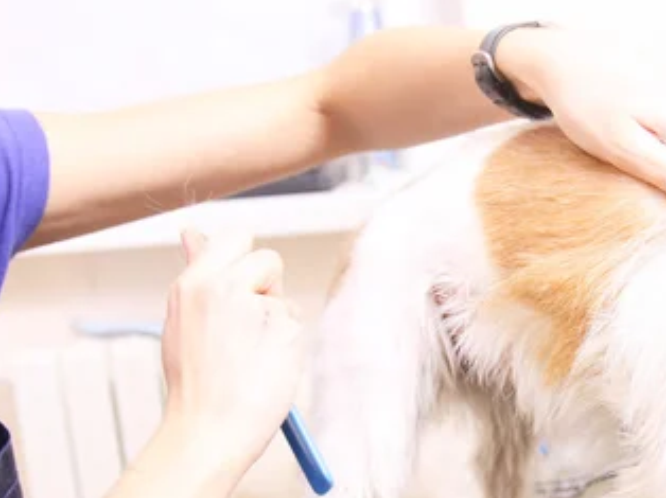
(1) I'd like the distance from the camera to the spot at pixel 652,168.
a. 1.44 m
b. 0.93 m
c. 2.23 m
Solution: b
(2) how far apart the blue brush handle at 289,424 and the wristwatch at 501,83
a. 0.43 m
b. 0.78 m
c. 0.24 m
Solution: c
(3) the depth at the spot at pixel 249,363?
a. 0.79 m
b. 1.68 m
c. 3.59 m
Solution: a
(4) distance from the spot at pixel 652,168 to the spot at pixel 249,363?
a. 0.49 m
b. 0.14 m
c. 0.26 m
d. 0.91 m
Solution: c
